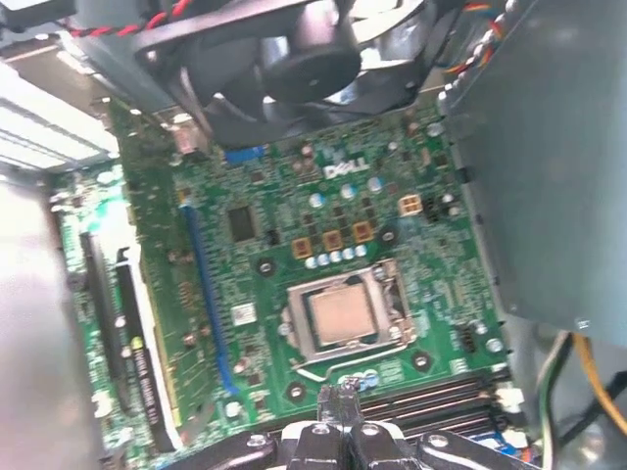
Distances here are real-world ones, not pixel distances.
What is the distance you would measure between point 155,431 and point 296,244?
0.389ft

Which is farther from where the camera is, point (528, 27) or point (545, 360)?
point (545, 360)

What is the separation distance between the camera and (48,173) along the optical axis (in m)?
0.24

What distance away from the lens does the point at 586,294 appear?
0.501ft

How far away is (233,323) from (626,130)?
0.20 meters

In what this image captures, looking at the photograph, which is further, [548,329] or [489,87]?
[548,329]

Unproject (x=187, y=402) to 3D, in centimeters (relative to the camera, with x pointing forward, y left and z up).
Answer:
(17.0, 5.5, -7.2)

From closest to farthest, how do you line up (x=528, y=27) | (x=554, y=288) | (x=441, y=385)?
(x=528, y=27), (x=554, y=288), (x=441, y=385)

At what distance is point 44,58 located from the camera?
142 millimetres

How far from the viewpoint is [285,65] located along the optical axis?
0.13 m

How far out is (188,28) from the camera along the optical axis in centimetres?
9.8

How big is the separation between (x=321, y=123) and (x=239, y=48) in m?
0.07

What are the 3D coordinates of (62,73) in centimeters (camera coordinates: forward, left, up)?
(15.3, 9.9, 6.6)

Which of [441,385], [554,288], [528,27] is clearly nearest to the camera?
[528,27]

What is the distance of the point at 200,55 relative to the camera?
0.12m

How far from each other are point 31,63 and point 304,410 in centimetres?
21.1

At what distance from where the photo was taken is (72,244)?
23.8 cm

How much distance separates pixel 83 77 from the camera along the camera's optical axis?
0.519ft

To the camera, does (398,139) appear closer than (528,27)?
No

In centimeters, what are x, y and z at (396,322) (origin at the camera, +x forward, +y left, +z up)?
(22.5, -4.9, -4.8)

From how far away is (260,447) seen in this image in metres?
0.09

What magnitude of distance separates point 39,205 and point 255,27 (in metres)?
0.20

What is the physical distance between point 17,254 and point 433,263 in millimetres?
240
